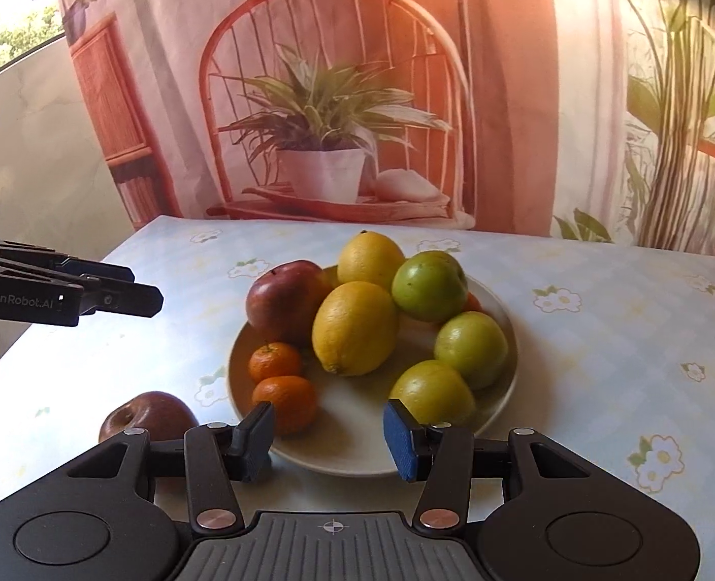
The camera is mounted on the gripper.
[request] what is distance between the surface at 528,413 and the surface at 421,193
[reply] About 358mm.
[request] what's the gap in depth from the surface at 308,285 to the surface at 117,230
[reply] About 657mm.
[request] By how much does the camera's distance to the surface at 421,193 exceed its distance to the surface at 417,48?
[reply] About 118mm.
[request] Checking: how far is the surface at 177,59 from my camera right now?
[reply] About 475mm.
[request] Estimate the distance between the camera and the surface at 528,413.
[reply] About 213mm.
